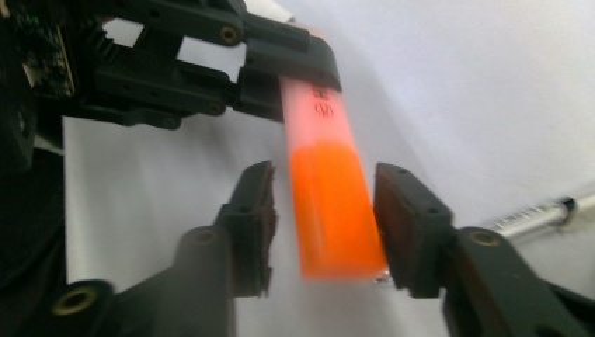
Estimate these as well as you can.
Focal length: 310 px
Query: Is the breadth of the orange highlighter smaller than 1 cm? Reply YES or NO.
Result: NO
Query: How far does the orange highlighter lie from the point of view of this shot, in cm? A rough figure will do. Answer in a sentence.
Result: The orange highlighter sits about 8 cm away.
